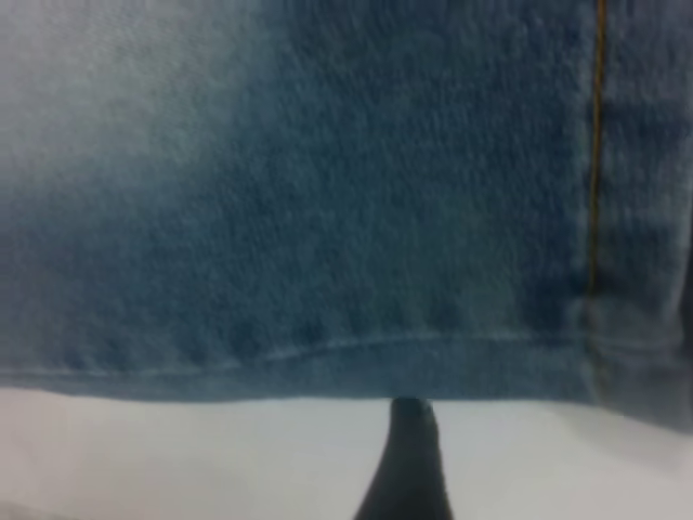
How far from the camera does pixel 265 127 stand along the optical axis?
5.41 inches

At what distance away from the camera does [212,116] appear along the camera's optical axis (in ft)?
0.47

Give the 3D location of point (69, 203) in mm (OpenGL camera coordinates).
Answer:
(-70, 16, -173)

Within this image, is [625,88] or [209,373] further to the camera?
[209,373]

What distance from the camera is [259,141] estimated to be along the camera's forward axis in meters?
0.14

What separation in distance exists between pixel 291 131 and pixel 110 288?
7.5cm

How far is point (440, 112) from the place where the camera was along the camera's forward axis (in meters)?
0.12

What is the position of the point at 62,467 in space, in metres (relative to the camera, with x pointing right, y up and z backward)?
(-0.110, -0.080, -0.262)

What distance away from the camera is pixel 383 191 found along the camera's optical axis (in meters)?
0.13

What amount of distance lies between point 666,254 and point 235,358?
0.10 m

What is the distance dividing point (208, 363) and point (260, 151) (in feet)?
0.20

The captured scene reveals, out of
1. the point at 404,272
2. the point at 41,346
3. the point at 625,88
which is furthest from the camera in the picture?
the point at 41,346

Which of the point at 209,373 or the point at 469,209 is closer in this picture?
the point at 469,209

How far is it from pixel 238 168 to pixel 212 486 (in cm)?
11.8

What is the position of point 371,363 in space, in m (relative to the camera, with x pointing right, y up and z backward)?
(0.007, -0.022, -0.151)

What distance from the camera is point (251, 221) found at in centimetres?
15.0

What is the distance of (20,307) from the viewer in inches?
7.99

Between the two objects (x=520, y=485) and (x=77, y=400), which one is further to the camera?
(x=77, y=400)

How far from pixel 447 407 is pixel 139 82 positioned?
101mm

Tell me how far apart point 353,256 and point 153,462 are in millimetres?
128

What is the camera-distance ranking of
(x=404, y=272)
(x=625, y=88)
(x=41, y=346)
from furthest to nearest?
(x=41, y=346) > (x=404, y=272) > (x=625, y=88)

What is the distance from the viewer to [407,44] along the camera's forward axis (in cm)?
11.6

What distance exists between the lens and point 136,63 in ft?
0.47
